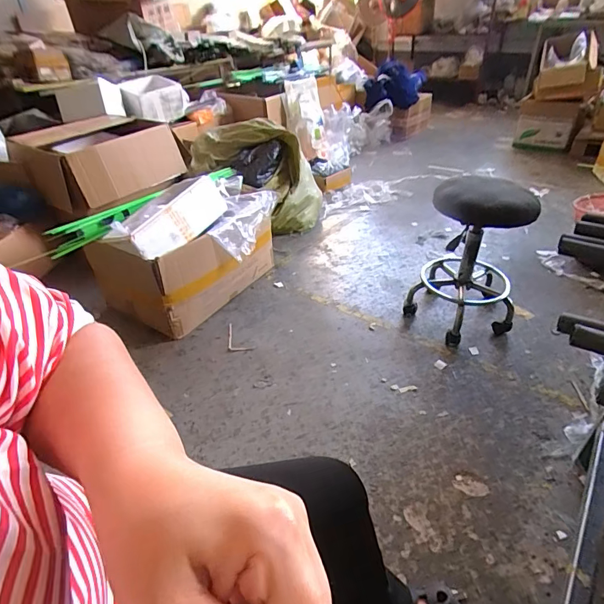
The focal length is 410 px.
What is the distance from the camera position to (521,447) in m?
1.133

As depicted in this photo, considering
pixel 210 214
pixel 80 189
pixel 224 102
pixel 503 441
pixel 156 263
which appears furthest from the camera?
pixel 224 102

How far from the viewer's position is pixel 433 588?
77.5 centimetres

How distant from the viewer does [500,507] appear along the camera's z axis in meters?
1.002

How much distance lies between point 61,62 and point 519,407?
2.502m

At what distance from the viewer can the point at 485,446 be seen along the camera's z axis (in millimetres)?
1141

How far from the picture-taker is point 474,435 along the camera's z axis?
1.170 meters

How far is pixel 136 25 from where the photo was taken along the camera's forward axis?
204.4 centimetres

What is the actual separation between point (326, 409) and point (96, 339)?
1.025 metres

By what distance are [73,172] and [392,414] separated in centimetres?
148.6

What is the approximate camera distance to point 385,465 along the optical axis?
3.601ft

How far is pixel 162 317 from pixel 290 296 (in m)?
0.530

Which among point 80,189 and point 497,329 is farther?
point 80,189

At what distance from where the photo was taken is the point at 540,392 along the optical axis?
1289 mm

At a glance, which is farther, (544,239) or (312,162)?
(312,162)

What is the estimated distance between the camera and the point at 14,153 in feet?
5.547

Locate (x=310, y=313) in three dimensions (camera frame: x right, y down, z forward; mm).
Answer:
(34, 47, 1637)

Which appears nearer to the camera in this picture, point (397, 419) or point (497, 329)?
point (397, 419)

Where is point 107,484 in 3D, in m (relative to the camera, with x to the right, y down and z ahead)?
(-0.082, 0.077, 0.173)

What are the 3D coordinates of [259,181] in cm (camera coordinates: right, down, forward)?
(-19.7, -56.5, 191.8)

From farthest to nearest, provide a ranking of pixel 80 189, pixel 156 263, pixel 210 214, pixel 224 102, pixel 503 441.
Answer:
1. pixel 224 102
2. pixel 80 189
3. pixel 210 214
4. pixel 156 263
5. pixel 503 441

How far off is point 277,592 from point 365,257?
185.3 centimetres

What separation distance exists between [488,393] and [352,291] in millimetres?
674
